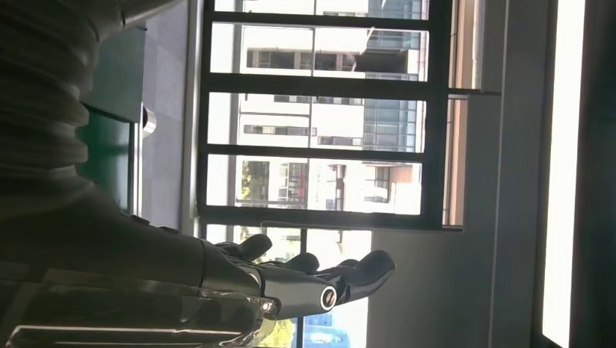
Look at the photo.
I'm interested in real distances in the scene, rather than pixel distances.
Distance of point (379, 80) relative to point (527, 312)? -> 7 ft
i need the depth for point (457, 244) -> 8 ft
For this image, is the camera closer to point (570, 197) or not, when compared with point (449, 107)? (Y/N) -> Y
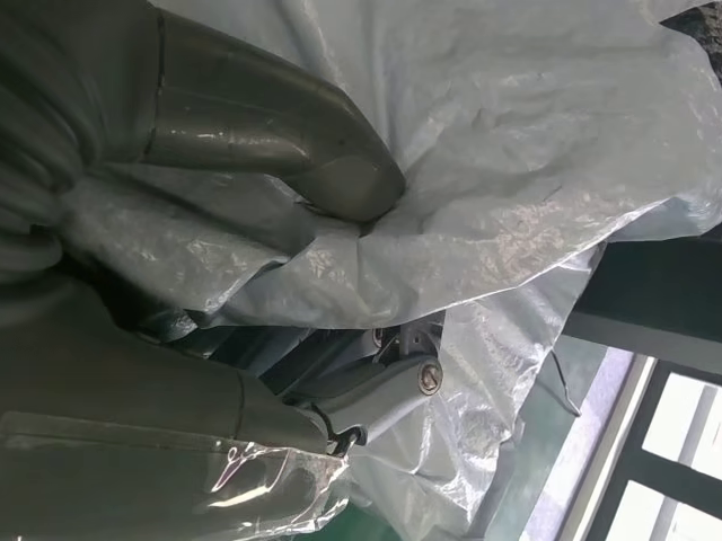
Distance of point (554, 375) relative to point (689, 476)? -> 7 ft
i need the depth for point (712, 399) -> 7 ft
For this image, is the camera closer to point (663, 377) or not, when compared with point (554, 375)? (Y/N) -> N
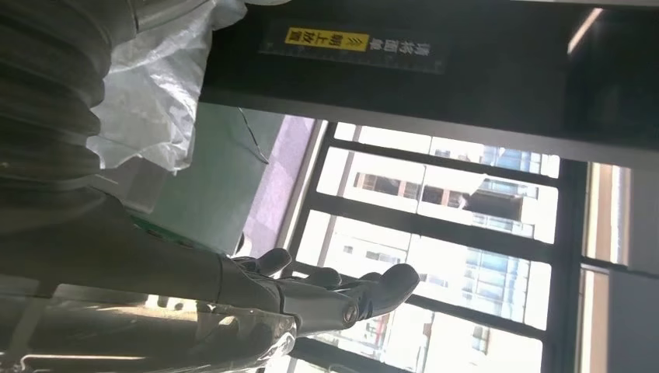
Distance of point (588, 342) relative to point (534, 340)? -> 1 ft
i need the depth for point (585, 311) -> 7 ft
